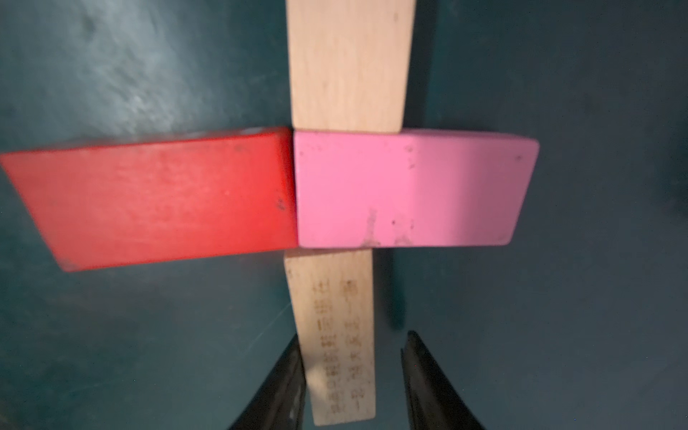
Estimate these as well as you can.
Centering the claw on the red block at [132, 203] means moving it 5.2 centimeters to the left and 6.4 centimeters up.
To line up on the pink block at [416, 187], the camera view shows the gripper should go up.
The pink block at [416, 187] lies to the gripper's right.
The range from the camera to the red block at [132, 203] is 5.7 centimeters.
